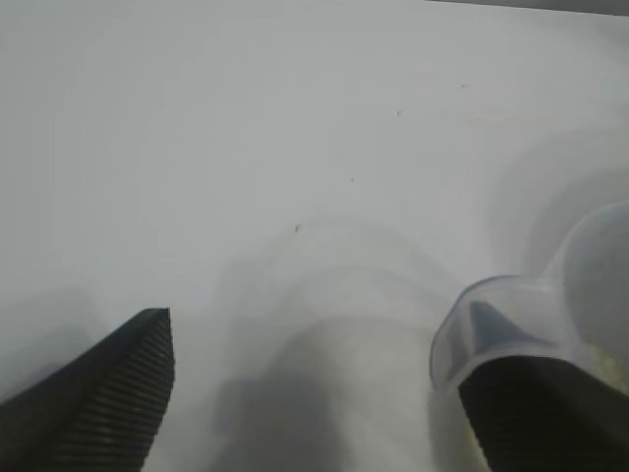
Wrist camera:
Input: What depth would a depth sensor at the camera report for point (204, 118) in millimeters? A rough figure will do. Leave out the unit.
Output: 256
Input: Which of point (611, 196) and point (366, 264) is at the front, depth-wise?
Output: point (366, 264)
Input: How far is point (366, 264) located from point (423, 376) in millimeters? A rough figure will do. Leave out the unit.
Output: 50
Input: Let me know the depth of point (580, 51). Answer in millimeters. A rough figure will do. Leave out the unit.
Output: 352
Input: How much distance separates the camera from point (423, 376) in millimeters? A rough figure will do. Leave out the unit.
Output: 186
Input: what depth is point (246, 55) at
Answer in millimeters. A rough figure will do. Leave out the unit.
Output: 297
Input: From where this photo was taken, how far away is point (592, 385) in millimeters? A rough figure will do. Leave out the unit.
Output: 85
